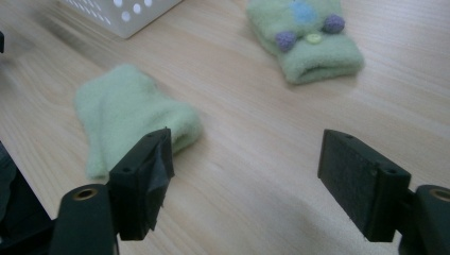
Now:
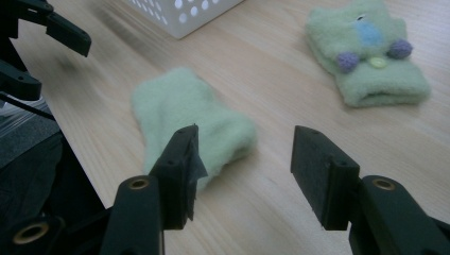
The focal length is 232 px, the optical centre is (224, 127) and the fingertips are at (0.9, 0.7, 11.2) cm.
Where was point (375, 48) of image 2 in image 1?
[309, 25]
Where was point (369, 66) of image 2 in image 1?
[306, 43]
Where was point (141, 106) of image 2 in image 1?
[83, 107]
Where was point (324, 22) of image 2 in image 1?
[262, 6]
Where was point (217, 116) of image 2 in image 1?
[156, 107]
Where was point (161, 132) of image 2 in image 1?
[101, 130]
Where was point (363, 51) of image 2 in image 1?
[299, 29]
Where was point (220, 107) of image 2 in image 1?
[162, 99]
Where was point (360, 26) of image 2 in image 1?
[294, 5]
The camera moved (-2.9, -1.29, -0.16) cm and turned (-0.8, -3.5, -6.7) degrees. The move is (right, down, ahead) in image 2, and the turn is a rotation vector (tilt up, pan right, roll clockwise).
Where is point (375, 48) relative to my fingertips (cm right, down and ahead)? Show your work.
Match in image 1: (309, 25)
Lens distortion: small
Corrected for the turn = (309, 25) rotated by (0.8, 3.5, 6.7) degrees = (338, 30)
Parallax in x = 338 − 375 = -37 px
Pixels from centre = 338 − 224 = 114 px
Depth = (focal length × move right − pixels from centre × move ahead) ÷ parallax = (232 × (-2.9) − 114 × (-0.16)) ÷ (-37) = (-672.8 − (-18.24)) ÷ (-37) = -654.56 ÷ (-37) = 17.7 cm
Right of the camera = (x − centre x) × depth ÷ focal length = (375 − 224) × 17.7 ÷ 232 = 11.5 cm
Down from the camera = (y − centre y) × depth ÷ focal length = (48 − 127) × 17.7 ÷ 232 = -6.0 cm
From the fingertips = (right, down, depth) − fingertips = (11.5, -6.0, 17.7) − (0.9, 0.7, 11.2) = (10.6, -6.7, 6.5) cm
Between the fingers? no
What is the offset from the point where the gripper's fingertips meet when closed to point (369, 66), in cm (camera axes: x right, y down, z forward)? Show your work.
Match in image 1: (306, 43)
Lens distortion: small
Corrected for the turn = (306, 43) rotated by (0.8, 3.5, 6.7) degrees = (333, 48)
Parallax in x = 333 − 369 = -36 px
Pixels from centre = 333 − 224 = 109 px
Depth = (focal length × move right − pixels from centre × move ahead) ÷ parallax = (232 × (-2.9) − 109 × (-0.16)) ÷ (-36) = (-672.8 − (-17.44)) ÷ (-36) = -655.36 ÷ (-36) = 18.2 cm
Right of the camera = (x − centre x) × depth ÷ focal length = (369 − 224) × 18.2 ÷ 232 = 11.4 cm
Down from the camera = (y − centre y) × depth ÷ focal length = (66 − 127) × 18.2 ÷ 232 = -4.8 cm
From the fingertips = (right, down, depth) − fingertips = (11.4, -4.8, 18.2) − (0.9, 0.7, 11.2) = (10.5, -5.5, 7.0) cm
Between the fingers? no
